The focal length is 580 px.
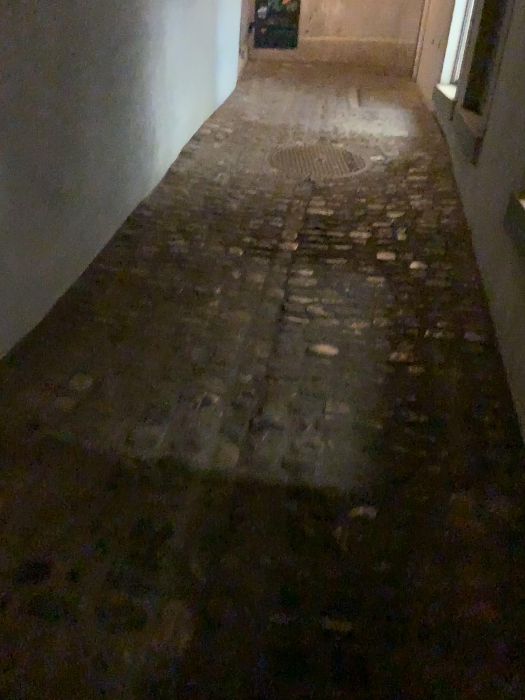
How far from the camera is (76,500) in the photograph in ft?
4.80

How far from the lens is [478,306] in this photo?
2.32m

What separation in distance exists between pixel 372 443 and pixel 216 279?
1113mm

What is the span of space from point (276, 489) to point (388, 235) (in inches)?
71.4

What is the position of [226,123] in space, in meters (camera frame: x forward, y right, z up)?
(4.86, -0.29, 1.84)

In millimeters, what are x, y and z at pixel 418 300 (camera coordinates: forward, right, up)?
(2387, 648, 172)

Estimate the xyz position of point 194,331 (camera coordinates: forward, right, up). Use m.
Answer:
(2.14, -0.25, 0.04)

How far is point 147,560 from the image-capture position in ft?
4.37

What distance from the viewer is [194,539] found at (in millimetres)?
1391

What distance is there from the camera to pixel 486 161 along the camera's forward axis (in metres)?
2.69

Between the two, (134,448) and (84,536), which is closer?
(84,536)

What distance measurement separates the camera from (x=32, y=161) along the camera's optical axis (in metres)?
1.95

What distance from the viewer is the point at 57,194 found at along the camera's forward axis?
214cm

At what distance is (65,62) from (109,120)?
47cm

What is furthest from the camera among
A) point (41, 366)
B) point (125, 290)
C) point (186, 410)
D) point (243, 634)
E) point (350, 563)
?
point (125, 290)

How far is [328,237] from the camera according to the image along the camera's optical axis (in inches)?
115

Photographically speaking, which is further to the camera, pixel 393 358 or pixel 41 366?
pixel 393 358

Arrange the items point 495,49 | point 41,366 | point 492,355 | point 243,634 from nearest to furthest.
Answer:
1. point 243,634
2. point 41,366
3. point 492,355
4. point 495,49

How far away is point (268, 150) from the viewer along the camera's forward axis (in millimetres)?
4250

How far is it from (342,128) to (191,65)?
1399 mm

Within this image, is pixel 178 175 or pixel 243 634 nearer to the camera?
pixel 243 634

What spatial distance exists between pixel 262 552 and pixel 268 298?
4.01ft

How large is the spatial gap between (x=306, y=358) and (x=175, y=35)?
272 centimetres
